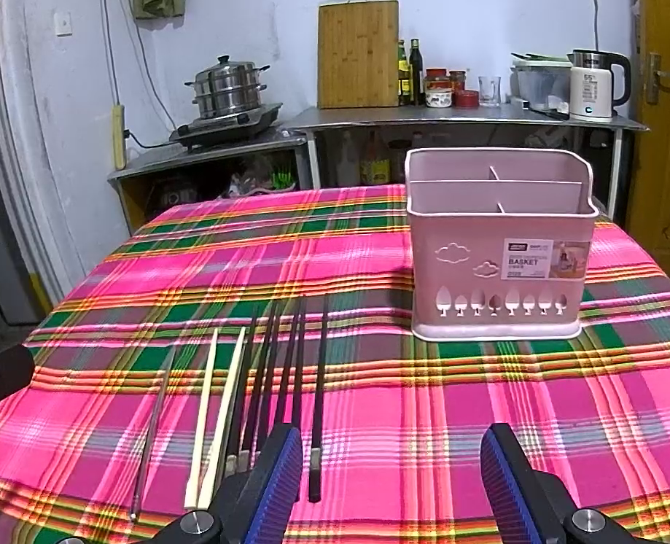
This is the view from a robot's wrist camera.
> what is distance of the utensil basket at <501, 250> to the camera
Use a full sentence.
Seen from the camera, the utensil basket at <501, 250> lies at a depth of 32.0 centimetres.
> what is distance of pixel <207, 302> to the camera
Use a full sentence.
Seen from the camera, pixel <207, 302> lies at a depth of 48.0 centimetres.
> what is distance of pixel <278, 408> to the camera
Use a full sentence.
Seen from the camera, pixel <278, 408> lies at a depth of 31.5 centimetres.
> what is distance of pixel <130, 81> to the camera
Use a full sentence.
Seen from the camera, pixel <130, 81> lies at a depth of 153.3 centimetres.
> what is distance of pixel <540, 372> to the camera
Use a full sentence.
Seen from the camera, pixel <540, 372> lies at a depth of 30.8 centimetres.
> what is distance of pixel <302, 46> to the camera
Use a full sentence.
Seen from the camera, pixel <302, 46> lies at a depth of 167.5 centimetres.
